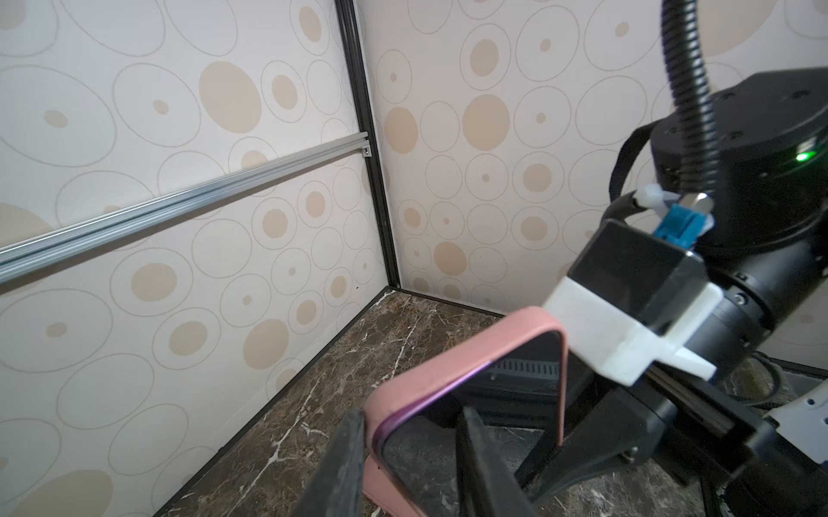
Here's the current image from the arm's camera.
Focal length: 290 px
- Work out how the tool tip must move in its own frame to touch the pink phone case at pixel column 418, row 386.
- 0.3 centimeters right / 1.7 centimeters up / 0.0 centimeters back
